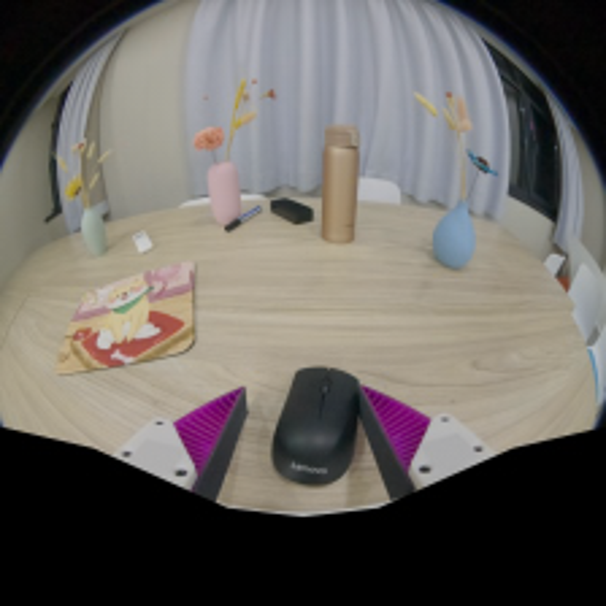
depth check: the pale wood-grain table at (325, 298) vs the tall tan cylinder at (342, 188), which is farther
The tall tan cylinder.
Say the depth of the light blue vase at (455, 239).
0.327 meters.
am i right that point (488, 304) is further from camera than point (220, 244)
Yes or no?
No.
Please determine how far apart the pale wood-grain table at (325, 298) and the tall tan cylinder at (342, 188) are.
0.197 meters.
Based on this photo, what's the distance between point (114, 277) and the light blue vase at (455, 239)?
0.629 meters.
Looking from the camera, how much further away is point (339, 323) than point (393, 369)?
0.051 meters.
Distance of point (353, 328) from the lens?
0.265 meters.
